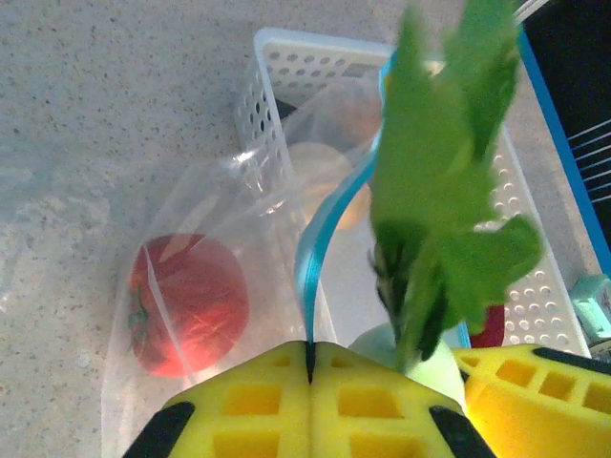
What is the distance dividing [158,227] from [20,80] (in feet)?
0.437

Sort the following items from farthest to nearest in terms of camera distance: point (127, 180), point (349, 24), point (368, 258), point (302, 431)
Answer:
point (349, 24)
point (368, 258)
point (127, 180)
point (302, 431)

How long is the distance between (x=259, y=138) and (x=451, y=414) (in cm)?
23.2

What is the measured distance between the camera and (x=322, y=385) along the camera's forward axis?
69 millimetres

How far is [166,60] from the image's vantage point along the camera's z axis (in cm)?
30.3

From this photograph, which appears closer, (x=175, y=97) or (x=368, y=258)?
(x=175, y=97)

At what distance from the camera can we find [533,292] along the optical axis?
342 mm

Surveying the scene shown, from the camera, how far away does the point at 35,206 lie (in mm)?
233

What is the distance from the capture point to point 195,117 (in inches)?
11.83

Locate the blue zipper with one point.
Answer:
(329, 219)

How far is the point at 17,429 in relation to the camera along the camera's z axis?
0.658 ft

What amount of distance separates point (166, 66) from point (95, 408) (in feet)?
0.834

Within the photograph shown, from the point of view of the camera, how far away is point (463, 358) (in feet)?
0.438

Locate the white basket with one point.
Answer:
(272, 72)

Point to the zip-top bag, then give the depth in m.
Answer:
[205, 204], 0.285 m

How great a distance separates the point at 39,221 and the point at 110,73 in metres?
0.123

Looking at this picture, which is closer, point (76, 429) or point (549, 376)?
point (549, 376)

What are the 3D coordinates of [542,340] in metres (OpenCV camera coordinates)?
(0.216, 0.102, 0.335)

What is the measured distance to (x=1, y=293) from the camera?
0.213 meters

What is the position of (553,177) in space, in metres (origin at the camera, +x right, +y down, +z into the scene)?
(0.366, -0.075, 0.542)
